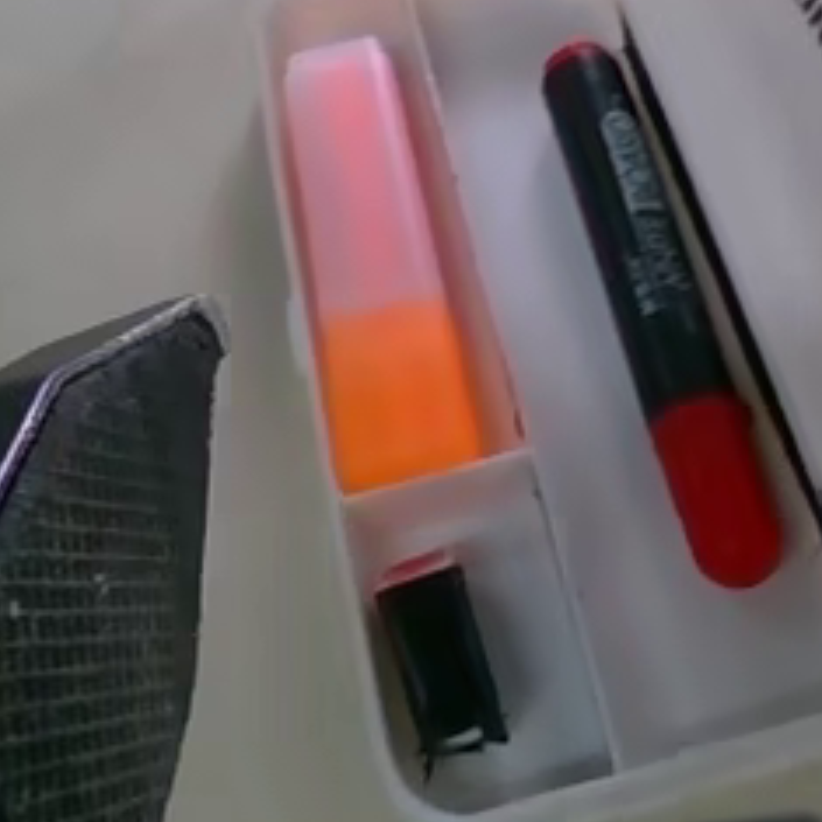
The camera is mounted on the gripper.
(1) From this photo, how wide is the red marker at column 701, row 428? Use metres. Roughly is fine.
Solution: 0.02 metres
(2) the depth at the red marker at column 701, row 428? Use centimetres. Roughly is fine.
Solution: 25 centimetres
